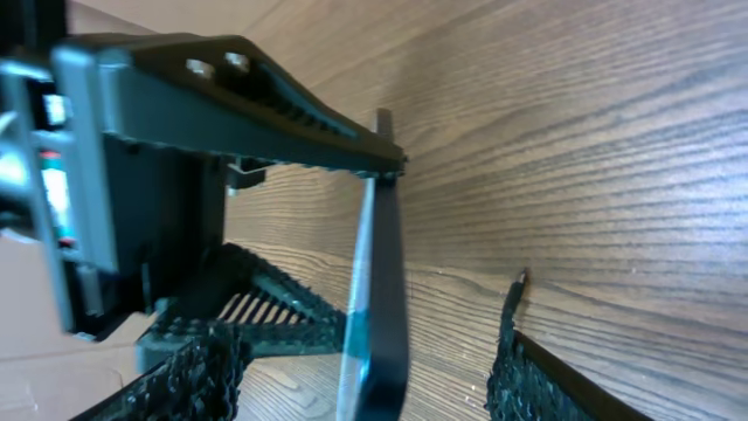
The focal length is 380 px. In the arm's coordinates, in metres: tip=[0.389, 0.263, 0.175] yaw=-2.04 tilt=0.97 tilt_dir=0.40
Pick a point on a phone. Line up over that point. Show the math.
Phone: at (376, 305)
Going straight down, the gripper lands at: (609, 299)
Gap right in the image ≈ 0.016 m (as if seen from straight overhead; perspective puts the point's pixel left of the landing spot)
Gap up in the image ≈ 0.013 m
Image right, in the arm's axes = (cos(yaw), sin(yaw)) = (cos(-2.04), sin(-2.04)) = (-0.452, -0.892)
Image up, in the arm's axes = (-sin(yaw), cos(yaw)) = (0.892, -0.452)
Move = gap right · image right + gap up · image up = 0.016 · (-0.452, -0.892) + 0.013 · (0.892, -0.452) = (0.004, -0.020) m
Goal = tip + move = (0.389, 0.263) + (0.004, -0.020) = (0.393, 0.243) m
Distance to move = √(0.004² + (-0.020)²) = 0.02040 m
Lined up to begin with (within 0.02 m)? 0.02040 ≥ 0.02, so no
